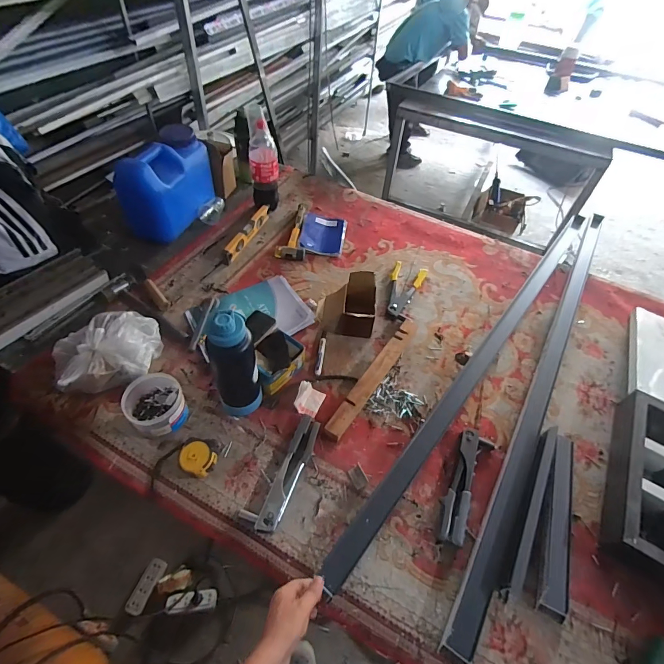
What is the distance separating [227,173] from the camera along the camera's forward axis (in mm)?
1345

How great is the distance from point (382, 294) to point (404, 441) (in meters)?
0.472

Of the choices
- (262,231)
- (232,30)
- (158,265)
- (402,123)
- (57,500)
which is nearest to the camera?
(158,265)

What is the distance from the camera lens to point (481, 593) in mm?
641

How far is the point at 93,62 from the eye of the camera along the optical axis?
154.1 cm

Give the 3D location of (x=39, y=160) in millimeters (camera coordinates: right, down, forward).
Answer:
(-1146, -673, 1414)

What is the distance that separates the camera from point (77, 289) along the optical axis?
98.5 cm

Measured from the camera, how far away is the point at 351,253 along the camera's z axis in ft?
4.006

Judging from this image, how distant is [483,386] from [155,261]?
40.68 inches

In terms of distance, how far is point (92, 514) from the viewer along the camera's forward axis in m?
1.413

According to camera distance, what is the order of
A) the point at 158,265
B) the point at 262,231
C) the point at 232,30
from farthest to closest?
the point at 232,30 → the point at 262,231 → the point at 158,265

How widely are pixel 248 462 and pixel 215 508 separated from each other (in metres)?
0.103

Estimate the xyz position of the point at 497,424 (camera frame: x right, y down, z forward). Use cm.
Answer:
(39.9, 22.3, 86.8)

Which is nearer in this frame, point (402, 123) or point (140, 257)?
point (140, 257)

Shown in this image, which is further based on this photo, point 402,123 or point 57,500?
point 402,123

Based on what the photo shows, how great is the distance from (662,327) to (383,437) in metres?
0.902

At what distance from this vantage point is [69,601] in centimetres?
116.3

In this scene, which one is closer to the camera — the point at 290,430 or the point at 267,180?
the point at 290,430

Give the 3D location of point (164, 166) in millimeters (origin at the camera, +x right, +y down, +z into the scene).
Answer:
(-494, -489, 1064)

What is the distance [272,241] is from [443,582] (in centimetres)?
102.7

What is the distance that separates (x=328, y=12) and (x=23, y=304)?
238.7cm

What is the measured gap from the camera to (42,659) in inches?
31.48

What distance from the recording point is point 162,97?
59.40 inches
